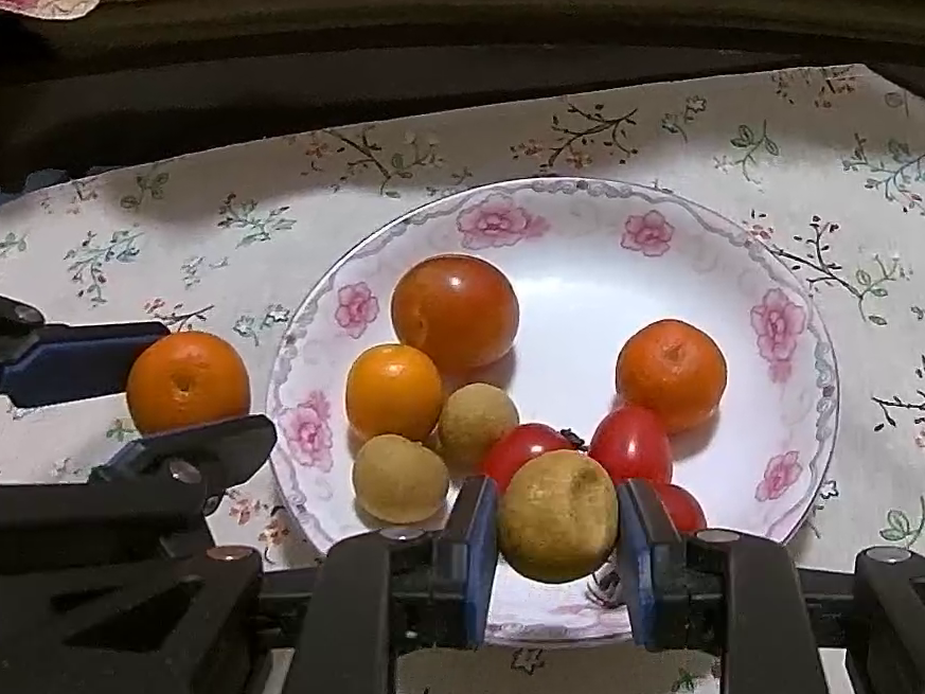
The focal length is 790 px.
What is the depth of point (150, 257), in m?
0.330
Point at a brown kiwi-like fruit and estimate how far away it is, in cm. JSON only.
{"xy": [558, 517], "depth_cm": 13.3}
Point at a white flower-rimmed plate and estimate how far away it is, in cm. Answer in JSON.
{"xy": [779, 321], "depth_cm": 26.0}
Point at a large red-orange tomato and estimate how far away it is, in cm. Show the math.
Position in the image: (456, 313)
Endpoints: (409, 269), (505, 355)
Span in the image = √((505 − 409)² + (355 − 269)²) = 129 px
Actual span ≈ 4.2 cm
Distance from the camera = focal length × actual span / span in the image = 790 × 4.2 / 129 = 25.7 cm
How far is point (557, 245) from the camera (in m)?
0.302
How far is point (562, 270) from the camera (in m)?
0.300
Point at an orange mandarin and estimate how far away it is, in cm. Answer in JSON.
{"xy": [670, 376], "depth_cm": 23.9}
